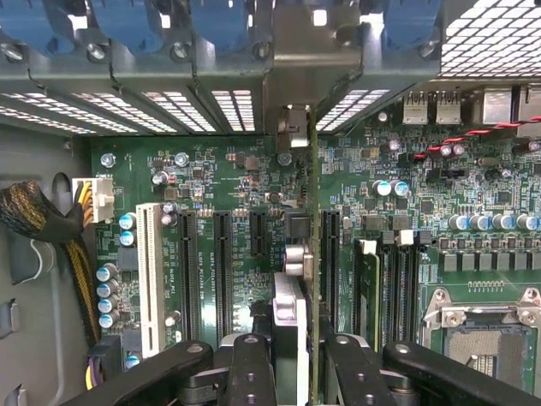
farther from viewpoint the case at (193, 104) vs the point at (67, 274) - The point at (67, 274).
distance from the case at (193, 104) to the white connector at (151, 275) - 4.2 inches.
range to the point at (188, 49) - 3.2 inches.
the white connector at (151, 275) observed depth - 7.2 inches.
the square metal-framed processor socket at (484, 326) range from camera - 7.9 inches.
sensor-to-point at (169, 295) distance - 7.7 inches.
the point at (385, 237) depth (from camera) - 7.0 inches.
